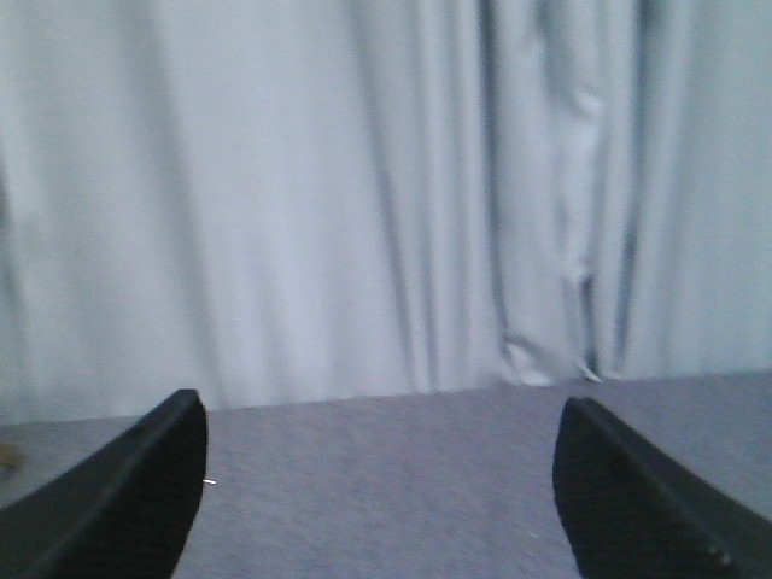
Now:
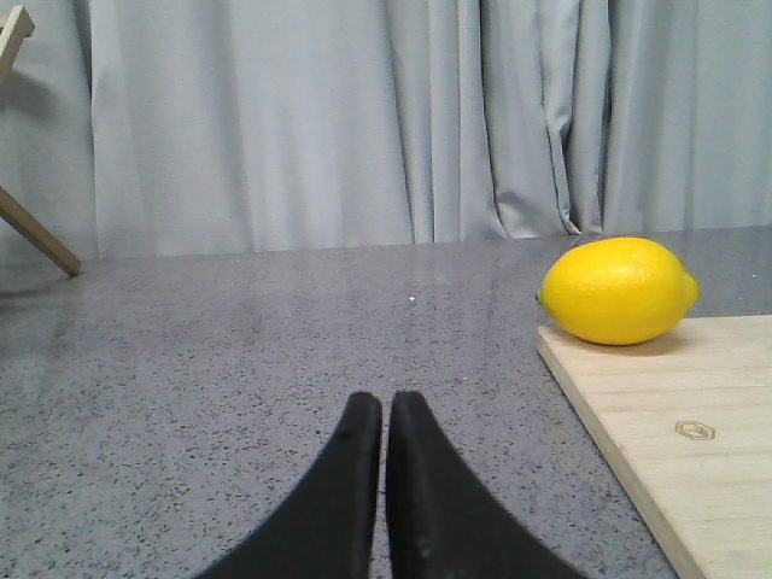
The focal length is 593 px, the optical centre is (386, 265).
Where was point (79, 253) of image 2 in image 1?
[10, 417]
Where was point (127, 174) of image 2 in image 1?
[69, 331]
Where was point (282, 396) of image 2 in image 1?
out of view
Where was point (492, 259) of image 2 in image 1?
[505, 436]
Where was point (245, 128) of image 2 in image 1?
[214, 266]
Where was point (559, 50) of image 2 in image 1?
[585, 196]
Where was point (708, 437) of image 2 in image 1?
out of view
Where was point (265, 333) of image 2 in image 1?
out of view
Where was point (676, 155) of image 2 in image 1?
[699, 292]
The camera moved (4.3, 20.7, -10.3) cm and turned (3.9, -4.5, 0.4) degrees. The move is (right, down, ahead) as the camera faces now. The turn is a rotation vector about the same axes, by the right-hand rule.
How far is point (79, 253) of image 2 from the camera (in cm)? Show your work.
Same point in image 1: (10, 417)
Lens distortion: small
Without the rotation = (10, 417) rotated by (-3.9, 4.5, -0.4) degrees = (67, 455)
Parallax in y = 455 - 253 = 202 px
Pixels from centre = 455 - 265 = 190 px
Depth = (focal length · move down - pixels from centre · move ahead) / parallax = (593 · 20.7 - 190 · (-10.3)) / 202 = (12275.1 - (-1957)) / 202 = 14232.1 / 202 = 70.5 cm
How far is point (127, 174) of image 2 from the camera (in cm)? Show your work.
Same point in image 1: (69, 331)
Lens distortion: small
Without the rotation = (69, 331) rotated by (-3.9, 4.5, -0.4) degrees = (124, 371)
Parallax in y = 371 - 174 = 197 px
Pixels from centre = 371 - 265 = 106 px
Depth = (focal length · move down - pixels from centre · move ahead) / parallax = (593 · 20.7 - 106 · (-10.3)) / 197 = (12275.1 - (-1091.8)) / 197 = 13366.9 / 197 = 67.9 cm
